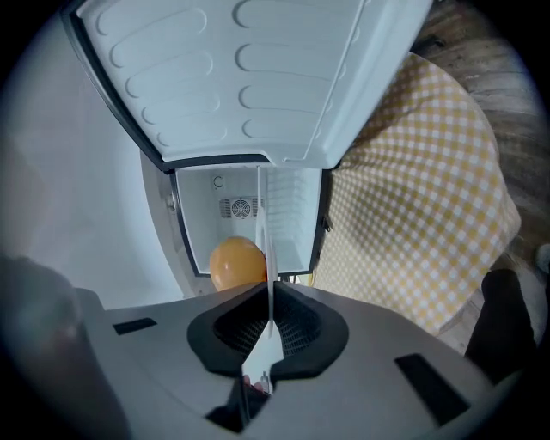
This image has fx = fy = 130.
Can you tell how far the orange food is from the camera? 12.3 cm
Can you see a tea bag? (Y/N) N
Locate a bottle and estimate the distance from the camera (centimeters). Not visible
